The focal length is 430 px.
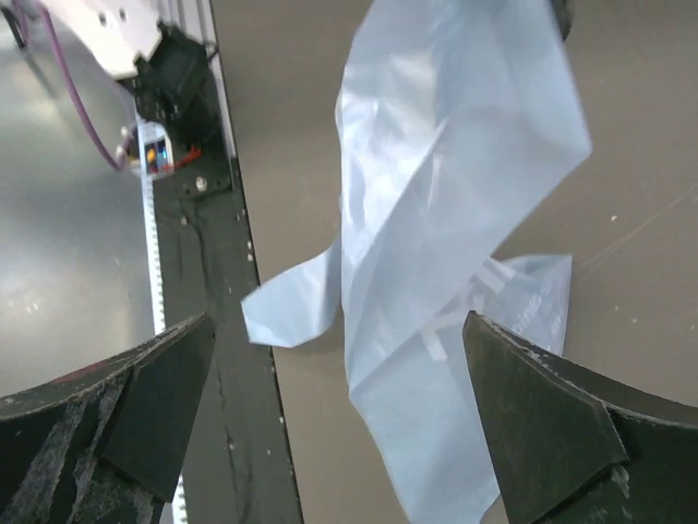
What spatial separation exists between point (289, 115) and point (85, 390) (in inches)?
20.84

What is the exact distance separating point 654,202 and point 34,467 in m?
0.568

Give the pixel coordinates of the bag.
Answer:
[458,164]

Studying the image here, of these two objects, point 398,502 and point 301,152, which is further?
point 301,152

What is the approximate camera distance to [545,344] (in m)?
0.426

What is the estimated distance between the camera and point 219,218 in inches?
20.62

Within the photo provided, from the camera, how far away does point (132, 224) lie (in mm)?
533

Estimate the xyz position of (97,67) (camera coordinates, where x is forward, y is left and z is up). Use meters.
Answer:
(0.629, 0.374, 0.295)

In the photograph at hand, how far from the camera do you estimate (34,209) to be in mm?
557

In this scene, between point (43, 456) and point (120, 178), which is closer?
point (43, 456)

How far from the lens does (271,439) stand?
1.441ft

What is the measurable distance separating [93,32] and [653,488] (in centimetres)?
49.9

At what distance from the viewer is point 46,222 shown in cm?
54.8

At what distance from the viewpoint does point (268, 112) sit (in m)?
0.566

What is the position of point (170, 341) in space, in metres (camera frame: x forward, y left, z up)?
(0.114, 0.048, -0.020)

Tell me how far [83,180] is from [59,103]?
0.147 metres

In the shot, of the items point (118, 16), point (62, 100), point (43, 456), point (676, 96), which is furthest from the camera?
point (62, 100)

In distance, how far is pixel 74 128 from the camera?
1.948ft
